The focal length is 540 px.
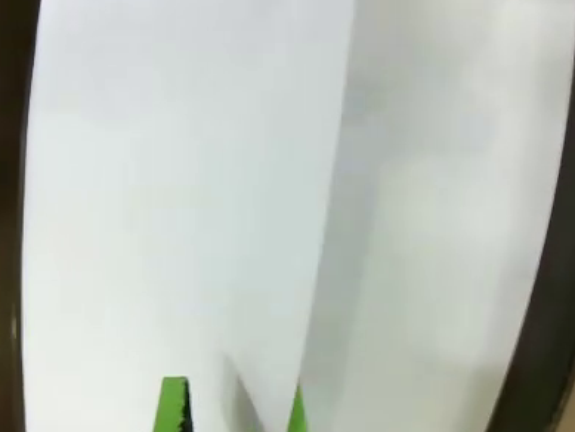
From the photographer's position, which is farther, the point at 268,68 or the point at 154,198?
the point at 154,198

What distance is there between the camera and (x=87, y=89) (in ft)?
0.766

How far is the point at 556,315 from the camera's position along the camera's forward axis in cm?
14.3

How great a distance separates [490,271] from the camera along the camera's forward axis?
0.533ft

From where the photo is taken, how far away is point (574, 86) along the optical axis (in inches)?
5.69

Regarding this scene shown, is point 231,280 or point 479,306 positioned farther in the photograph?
point 231,280

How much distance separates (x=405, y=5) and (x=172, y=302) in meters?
0.149

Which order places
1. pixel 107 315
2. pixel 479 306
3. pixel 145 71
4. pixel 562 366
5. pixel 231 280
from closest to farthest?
pixel 562 366
pixel 479 306
pixel 231 280
pixel 145 71
pixel 107 315

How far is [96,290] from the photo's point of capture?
0.241 metres

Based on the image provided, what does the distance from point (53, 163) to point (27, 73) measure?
2.11 inches

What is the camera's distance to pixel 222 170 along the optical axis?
204mm

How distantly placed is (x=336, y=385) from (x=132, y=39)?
0.167 metres

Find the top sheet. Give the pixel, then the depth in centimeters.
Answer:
(178,144), 21.3 centimeters

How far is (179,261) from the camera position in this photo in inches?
8.56

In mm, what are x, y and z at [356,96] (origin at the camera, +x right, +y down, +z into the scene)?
(24, -40, 178)

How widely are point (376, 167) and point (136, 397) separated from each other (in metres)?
0.155

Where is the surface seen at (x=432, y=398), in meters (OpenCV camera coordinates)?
(0.051, 0.062, 0.173)

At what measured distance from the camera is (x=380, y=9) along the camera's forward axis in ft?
0.560
